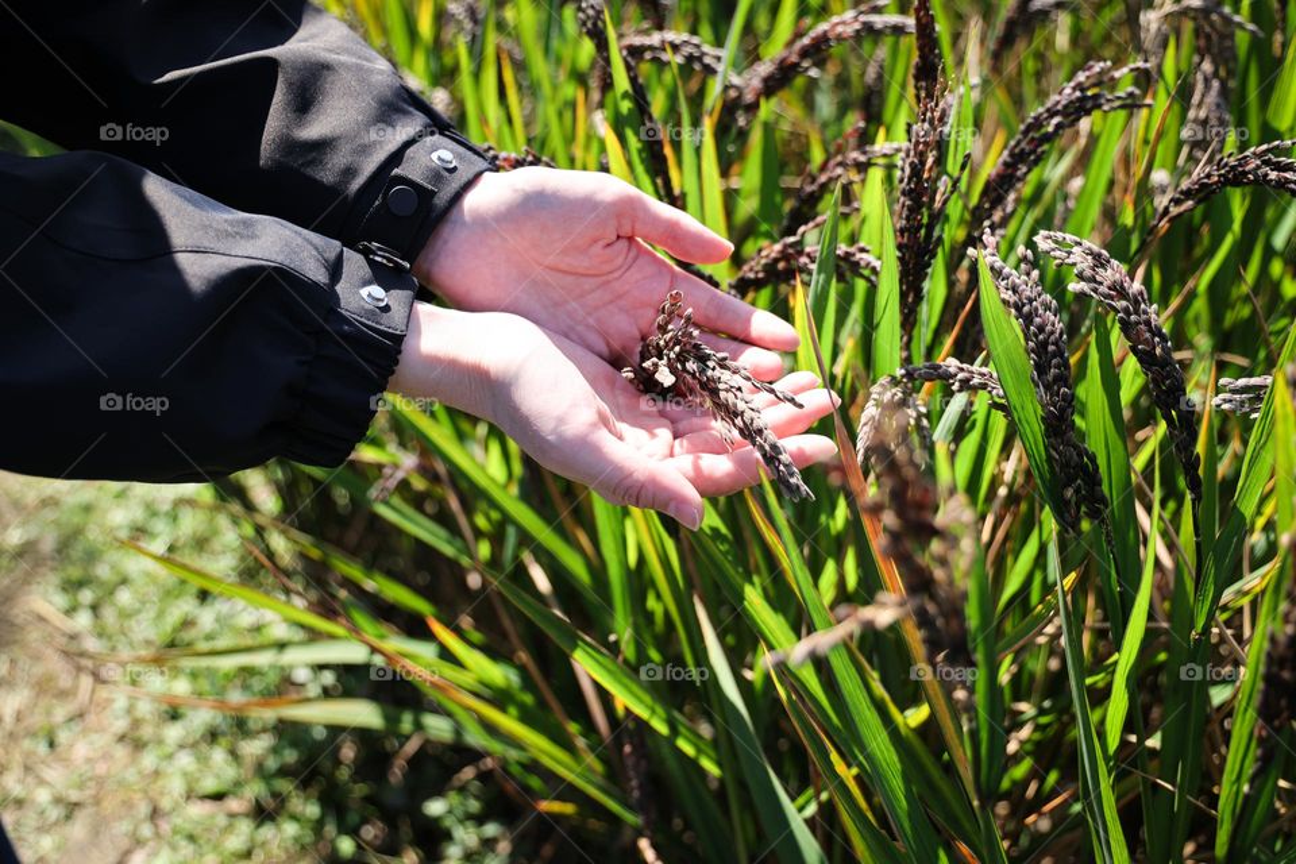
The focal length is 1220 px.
Would you say pixel (373, 197) or pixel (95, 370) is farther from the camera?
=> Pixel (373, 197).
Measure pixel (294, 181) to the jacket cuff seen at (351, 359), straight line. A rough figure will do.
=> 14 cm.
Give me the depth of the jacket cuff seen at (351, 359). A rough figure will do.
=> 54 cm.
Can you tell how far pixel (294, 181) is from the camera? A rough figure will do.
=> 63 cm.
